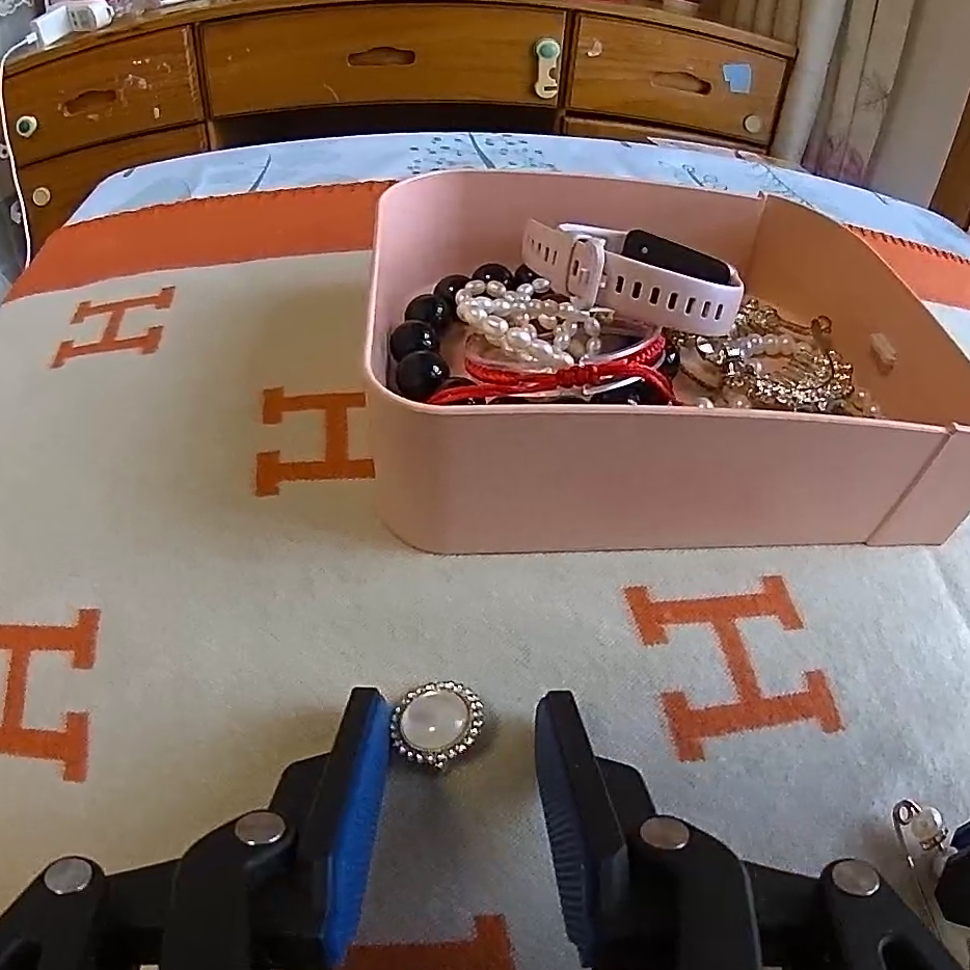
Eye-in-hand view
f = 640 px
<question>Is the wooden dresser near column 372, row 54 a place that the white watch near column 586, row 261 reaches by moving closer to the camera or farther from the camera?</question>
<answer>farther</answer>
<question>What horizontal direction, left or right, takes the white watch near column 586, row 261 to the wooden dresser near column 372, row 54 in this picture?</question>
<answer>left</answer>
<question>Fingers open to 0.05 m. Is the round white stone brooch near column 441, row 716 too wide for them? Answer yes or no.</question>
<answer>no</answer>
<question>Relative to the wooden dresser near column 372, row 54, where is the round white stone brooch near column 441, row 716 along the camera's left/right, up/down and forward/back axes? Answer in meters. No need to be exact.</question>
<answer>0.10 m to the right, 0.69 m down, 0.52 m back</answer>
<question>From the round white stone brooch near column 441, row 716, in which camera directions and by how much does the pink box near column 464, row 477 lie? Left/right, up/down, forward/back please. Answer in meters. No need to be exact.</question>
<answer>0.00 m to the right, 0.05 m up, 0.00 m forward</answer>
